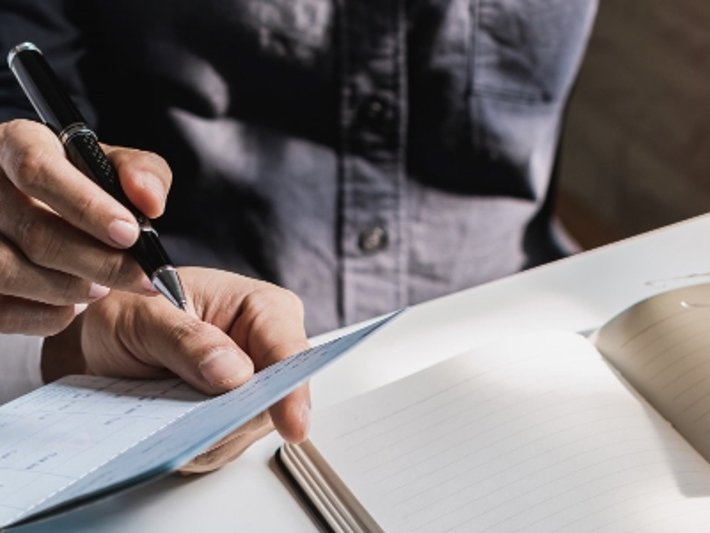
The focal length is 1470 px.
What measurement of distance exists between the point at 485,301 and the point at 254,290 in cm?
18

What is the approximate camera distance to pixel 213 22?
1093 mm

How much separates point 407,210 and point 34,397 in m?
0.48

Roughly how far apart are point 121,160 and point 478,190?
463 millimetres

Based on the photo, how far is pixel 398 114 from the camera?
1135mm

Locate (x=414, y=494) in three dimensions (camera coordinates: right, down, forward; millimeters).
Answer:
(30, 115, 740)

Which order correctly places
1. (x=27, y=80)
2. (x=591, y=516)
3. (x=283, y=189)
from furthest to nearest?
(x=283, y=189) → (x=27, y=80) → (x=591, y=516)

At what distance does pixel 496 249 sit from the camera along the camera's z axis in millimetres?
1222

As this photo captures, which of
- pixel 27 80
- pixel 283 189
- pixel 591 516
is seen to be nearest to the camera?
pixel 591 516

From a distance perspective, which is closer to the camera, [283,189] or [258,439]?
[258,439]

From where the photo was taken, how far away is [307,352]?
27.9 inches

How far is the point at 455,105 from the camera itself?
3.80ft

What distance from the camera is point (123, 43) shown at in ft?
3.69

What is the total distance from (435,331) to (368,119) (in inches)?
10.9

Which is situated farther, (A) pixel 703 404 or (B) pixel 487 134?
(B) pixel 487 134

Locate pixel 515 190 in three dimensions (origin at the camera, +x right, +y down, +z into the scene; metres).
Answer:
(0.13, -0.06, 1.21)

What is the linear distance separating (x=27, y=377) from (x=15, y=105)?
0.26 meters

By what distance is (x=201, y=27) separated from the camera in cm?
110

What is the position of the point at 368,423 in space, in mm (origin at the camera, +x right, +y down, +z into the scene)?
(7, 85, 793)

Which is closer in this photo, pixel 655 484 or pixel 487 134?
pixel 655 484

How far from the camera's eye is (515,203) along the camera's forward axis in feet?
3.98

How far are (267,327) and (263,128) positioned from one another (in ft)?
1.22

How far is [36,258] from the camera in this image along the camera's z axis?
801 mm
